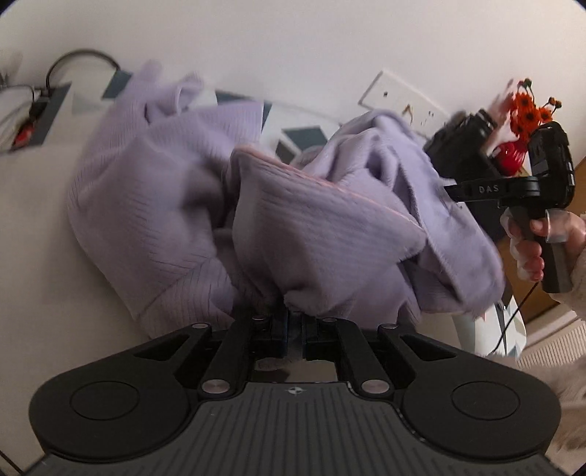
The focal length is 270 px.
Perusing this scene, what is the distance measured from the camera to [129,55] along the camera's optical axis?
0.299m

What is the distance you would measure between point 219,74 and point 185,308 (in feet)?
1.384

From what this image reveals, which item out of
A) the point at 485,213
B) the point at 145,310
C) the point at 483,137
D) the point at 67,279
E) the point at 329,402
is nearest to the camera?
the point at 329,402

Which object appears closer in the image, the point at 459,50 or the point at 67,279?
the point at 67,279

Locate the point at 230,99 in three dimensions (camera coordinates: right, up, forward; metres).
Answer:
(-0.109, 0.241, 0.412)

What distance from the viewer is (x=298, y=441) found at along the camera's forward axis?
1.69 inches

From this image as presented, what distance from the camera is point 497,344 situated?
392mm

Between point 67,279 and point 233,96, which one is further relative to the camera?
point 233,96

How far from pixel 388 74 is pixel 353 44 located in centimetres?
11.6

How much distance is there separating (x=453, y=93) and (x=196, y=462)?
0.803 metres

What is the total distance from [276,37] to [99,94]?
11.78 inches

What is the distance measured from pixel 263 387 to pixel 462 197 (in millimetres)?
271

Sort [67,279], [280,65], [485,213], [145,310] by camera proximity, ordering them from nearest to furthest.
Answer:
[145,310]
[67,279]
[280,65]
[485,213]

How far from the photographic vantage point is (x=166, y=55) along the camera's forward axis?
0.331 m

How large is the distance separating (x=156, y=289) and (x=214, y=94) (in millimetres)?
387

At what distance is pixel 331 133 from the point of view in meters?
0.503

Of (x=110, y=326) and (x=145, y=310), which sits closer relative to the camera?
(x=145, y=310)

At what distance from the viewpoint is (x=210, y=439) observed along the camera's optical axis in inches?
1.65

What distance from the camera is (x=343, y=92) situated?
19.58 inches

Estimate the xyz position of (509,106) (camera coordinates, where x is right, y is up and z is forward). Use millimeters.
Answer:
(719, 449, 612)

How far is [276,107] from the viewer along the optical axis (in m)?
0.466

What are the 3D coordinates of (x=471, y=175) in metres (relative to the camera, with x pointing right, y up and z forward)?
(0.554, 0.202, 0.703)

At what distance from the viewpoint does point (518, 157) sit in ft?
2.076
